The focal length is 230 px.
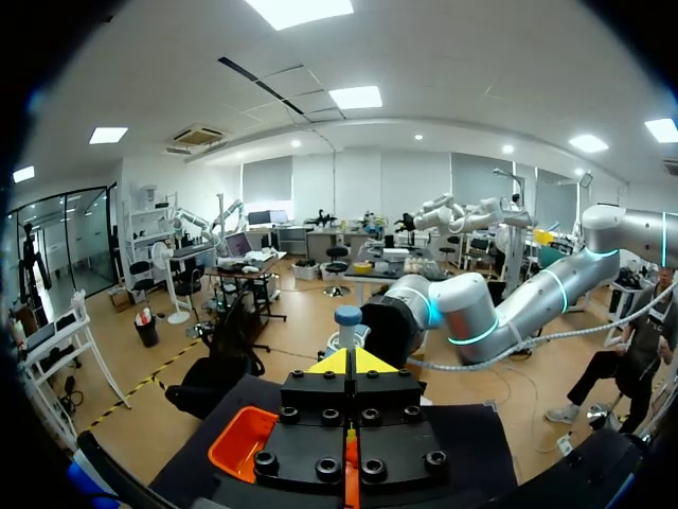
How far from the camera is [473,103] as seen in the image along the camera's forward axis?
1.925m

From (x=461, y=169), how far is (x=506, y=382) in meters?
4.381

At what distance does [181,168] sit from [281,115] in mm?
2928

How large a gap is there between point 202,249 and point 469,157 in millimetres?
5354

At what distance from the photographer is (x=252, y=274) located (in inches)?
62.73

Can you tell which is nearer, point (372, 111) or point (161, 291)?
point (372, 111)

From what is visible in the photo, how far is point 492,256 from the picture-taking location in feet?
12.016

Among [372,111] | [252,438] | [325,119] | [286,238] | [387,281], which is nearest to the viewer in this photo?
[252,438]

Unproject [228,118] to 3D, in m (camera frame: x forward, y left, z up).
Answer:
(2.373, 1.734, 2.113)

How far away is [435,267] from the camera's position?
1.496 m

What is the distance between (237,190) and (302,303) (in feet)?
15.295

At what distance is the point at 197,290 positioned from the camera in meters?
1.908

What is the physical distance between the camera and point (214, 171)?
4669 mm

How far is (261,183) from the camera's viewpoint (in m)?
5.304

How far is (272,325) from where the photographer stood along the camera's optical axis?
224.7 centimetres

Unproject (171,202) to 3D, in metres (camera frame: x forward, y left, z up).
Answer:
(3.551, 3.801, 1.353)

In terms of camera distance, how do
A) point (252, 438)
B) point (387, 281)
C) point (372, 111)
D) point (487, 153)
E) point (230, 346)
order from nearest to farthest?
point (252, 438)
point (230, 346)
point (387, 281)
point (372, 111)
point (487, 153)

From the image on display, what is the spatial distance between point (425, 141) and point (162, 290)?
5659 millimetres

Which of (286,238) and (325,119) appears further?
(286,238)

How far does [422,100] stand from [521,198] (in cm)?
171.4

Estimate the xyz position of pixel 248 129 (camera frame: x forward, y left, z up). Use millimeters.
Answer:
(3049, 1714, 2309)

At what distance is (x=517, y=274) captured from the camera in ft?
5.620

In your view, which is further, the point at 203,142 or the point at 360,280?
the point at 203,142
